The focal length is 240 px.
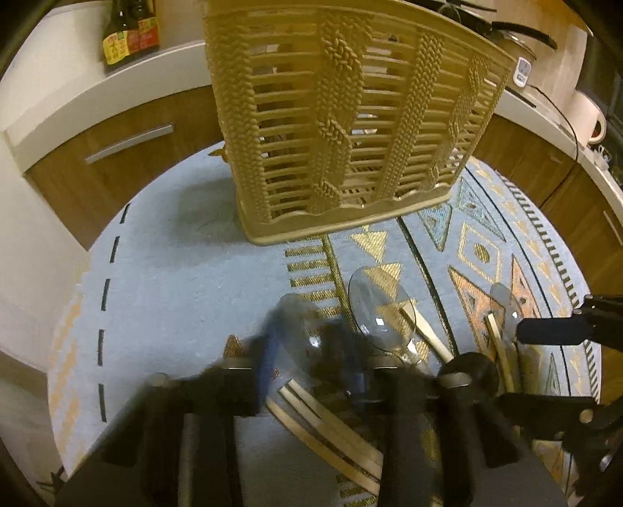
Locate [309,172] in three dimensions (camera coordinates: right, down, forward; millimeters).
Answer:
(-1, -45, 118)

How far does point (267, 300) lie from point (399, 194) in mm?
114

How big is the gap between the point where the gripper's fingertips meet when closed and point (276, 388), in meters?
0.04

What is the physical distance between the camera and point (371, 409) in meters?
0.06

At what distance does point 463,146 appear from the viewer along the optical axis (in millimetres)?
133

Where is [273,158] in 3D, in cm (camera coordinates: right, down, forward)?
(-1.8, -4.7, 10.5)

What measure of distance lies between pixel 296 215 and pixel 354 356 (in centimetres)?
9.0

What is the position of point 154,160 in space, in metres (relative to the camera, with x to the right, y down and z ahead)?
(-0.203, -0.127, 0.243)

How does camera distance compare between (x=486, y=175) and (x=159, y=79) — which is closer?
(x=159, y=79)

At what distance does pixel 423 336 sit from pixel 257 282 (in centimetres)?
10.5

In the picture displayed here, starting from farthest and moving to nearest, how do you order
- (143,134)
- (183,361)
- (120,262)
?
1. (143,134)
2. (120,262)
3. (183,361)

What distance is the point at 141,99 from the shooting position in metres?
0.17

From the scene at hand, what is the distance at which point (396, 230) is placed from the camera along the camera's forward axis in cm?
16.7

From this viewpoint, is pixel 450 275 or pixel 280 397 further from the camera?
pixel 450 275

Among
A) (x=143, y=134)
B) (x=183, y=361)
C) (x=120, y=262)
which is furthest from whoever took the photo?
(x=143, y=134)

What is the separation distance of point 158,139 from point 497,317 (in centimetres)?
38.2

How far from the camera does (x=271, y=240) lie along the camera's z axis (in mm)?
154

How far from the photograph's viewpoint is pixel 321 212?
0.483ft

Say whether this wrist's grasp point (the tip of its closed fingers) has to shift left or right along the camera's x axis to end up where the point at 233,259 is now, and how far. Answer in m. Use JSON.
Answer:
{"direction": "left", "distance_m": 0.050}

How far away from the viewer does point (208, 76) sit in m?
0.17

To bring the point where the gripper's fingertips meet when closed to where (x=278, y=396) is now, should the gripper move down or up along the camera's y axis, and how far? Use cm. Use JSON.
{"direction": "down", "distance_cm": 3.6}

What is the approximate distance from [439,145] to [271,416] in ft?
0.60

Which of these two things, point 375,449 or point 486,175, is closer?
point 375,449

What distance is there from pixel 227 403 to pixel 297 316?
73 millimetres

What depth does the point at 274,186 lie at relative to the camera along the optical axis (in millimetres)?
121

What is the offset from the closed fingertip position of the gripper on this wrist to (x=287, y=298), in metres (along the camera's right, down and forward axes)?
(-0.014, -0.012, 0.007)

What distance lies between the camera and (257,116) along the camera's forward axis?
0.08 meters
